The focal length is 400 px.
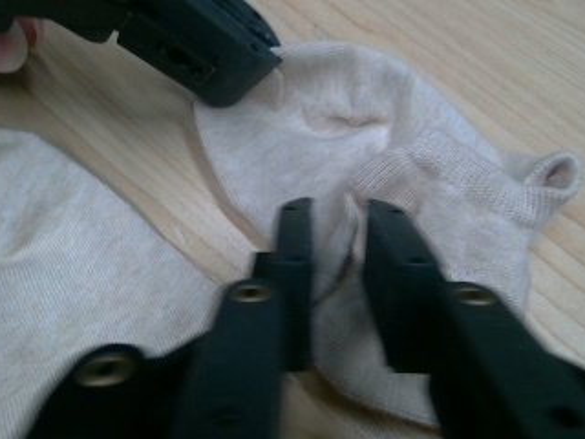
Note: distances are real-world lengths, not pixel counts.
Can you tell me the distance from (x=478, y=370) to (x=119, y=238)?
0.095 metres

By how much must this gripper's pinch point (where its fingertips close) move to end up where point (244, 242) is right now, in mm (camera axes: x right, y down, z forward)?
(-27, 0, 2)

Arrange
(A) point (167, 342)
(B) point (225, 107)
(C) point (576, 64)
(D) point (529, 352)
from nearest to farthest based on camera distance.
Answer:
(D) point (529, 352) → (A) point (167, 342) → (B) point (225, 107) → (C) point (576, 64)

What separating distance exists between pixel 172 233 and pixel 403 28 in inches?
5.08

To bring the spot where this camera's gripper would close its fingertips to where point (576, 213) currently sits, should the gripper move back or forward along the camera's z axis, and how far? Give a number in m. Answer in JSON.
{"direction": "forward", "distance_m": 0.020}

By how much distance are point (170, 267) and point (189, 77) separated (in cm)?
5.5

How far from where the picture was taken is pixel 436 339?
2.60 inches

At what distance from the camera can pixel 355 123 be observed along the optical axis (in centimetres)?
12.2

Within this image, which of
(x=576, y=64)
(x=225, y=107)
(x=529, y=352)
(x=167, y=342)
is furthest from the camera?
(x=576, y=64)

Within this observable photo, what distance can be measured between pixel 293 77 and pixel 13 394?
0.108m

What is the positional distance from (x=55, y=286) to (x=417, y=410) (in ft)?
0.307

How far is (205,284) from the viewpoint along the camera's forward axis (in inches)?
4.26

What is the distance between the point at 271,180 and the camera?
0.107 meters

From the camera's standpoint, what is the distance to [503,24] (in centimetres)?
17.6

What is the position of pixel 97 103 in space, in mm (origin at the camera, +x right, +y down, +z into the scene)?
(-64, -38, 133)

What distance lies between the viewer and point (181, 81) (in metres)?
0.119

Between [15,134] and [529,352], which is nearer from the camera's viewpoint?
[529,352]

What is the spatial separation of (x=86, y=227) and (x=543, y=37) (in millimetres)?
201

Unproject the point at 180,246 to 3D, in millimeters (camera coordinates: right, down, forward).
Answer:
(-32, 7, 113)

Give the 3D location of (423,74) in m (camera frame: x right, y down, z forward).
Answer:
(0.052, -0.058, 0.155)

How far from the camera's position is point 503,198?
9.9 centimetres

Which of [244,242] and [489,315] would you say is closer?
[489,315]

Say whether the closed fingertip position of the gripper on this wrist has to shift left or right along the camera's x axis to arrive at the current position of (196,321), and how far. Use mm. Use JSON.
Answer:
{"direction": "left", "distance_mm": 37}

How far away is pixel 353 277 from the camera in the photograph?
96 mm

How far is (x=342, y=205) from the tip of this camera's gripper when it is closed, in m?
0.014

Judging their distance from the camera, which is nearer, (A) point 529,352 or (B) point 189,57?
(A) point 529,352

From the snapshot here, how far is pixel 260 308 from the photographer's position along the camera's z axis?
0.064 meters
